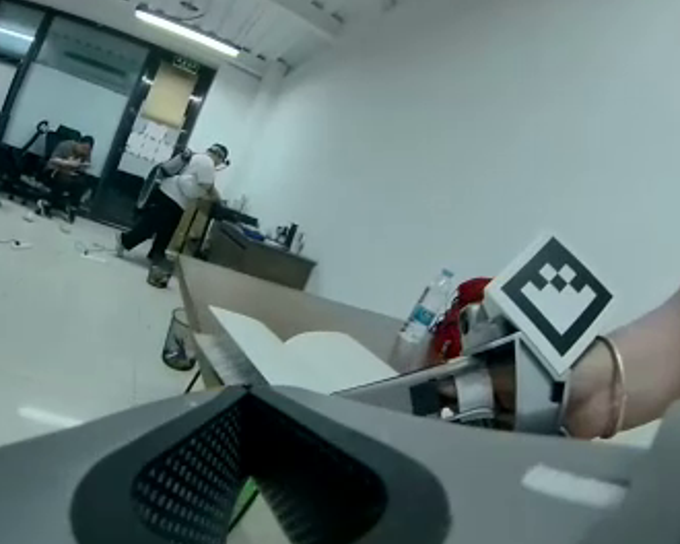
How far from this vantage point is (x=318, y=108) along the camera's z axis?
2494 mm

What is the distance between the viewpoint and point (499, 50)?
49.30 inches

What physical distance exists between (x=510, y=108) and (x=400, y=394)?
1421 mm

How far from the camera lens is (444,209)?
1.38 meters

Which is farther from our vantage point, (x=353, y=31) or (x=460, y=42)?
(x=353, y=31)

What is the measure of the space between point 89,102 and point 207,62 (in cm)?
167.1

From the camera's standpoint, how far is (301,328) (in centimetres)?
58.1

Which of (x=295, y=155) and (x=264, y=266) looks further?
(x=295, y=155)

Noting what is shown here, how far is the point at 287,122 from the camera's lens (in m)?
2.94

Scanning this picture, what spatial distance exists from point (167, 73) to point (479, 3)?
3660 millimetres

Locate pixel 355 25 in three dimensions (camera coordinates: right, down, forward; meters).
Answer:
(0.275, -2.132, 2.339)

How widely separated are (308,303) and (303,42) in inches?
133.53

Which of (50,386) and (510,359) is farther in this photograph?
(50,386)

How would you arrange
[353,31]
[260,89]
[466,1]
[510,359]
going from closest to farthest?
1. [510,359]
2. [466,1]
3. [353,31]
4. [260,89]

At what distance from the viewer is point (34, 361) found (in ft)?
2.81

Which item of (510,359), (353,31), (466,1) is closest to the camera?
(510,359)

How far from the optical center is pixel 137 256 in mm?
2649

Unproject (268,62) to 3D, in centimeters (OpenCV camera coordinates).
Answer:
(-77.7, -274.5, 348.8)

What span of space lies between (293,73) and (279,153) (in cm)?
119.1

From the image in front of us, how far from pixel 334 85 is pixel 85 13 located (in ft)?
11.37

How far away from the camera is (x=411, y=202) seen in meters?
1.53

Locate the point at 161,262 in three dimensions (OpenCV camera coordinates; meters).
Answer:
(-1.475, -0.058, 2.310)

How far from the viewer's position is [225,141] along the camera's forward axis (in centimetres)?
361.9
